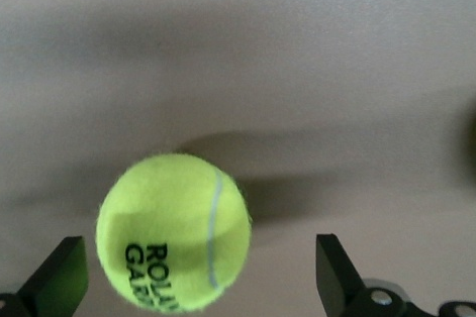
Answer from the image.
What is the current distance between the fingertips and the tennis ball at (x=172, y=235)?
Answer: 0.9 in.
